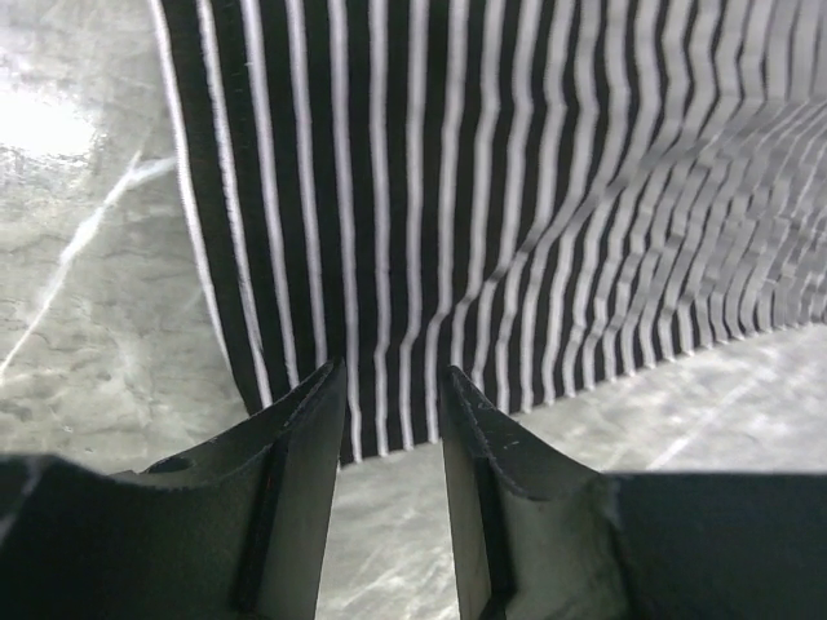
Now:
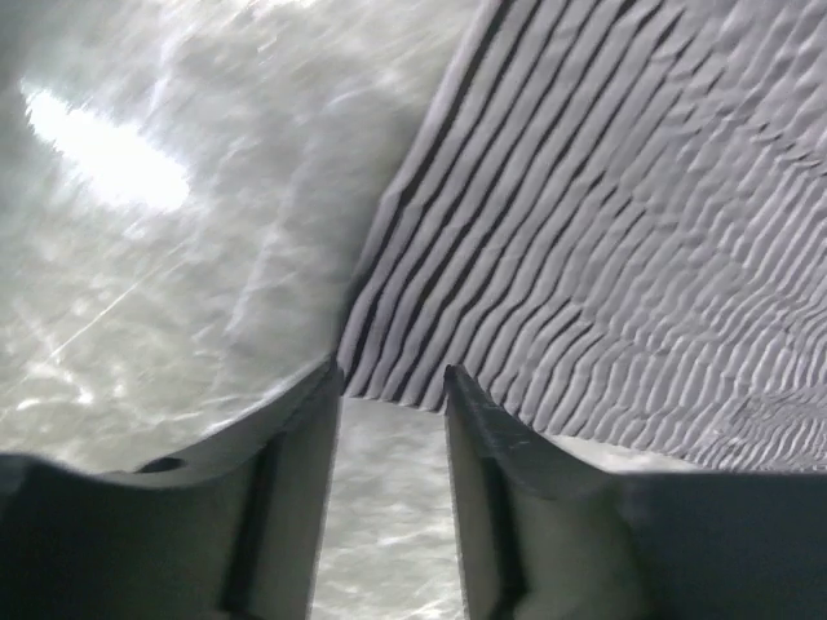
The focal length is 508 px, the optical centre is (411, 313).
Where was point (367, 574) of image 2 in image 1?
hidden
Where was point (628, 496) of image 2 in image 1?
on the gripper
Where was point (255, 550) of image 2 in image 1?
on the gripper
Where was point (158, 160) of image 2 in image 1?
out of view
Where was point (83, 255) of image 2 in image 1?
out of view
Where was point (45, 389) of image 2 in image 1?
out of view
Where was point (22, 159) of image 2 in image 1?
out of view
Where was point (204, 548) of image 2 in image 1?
on the gripper
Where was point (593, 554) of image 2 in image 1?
on the gripper
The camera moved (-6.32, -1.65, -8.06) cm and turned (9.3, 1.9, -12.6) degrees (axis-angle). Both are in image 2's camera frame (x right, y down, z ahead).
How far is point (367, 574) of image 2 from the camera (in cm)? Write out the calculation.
In image 1: hidden, so can't triangulate
Depth by eye ≈ 27.5 cm
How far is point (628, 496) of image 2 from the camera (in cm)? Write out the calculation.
In image 1: it moves with the camera, so can't triangulate
Depth by eye ≈ 3.2 cm
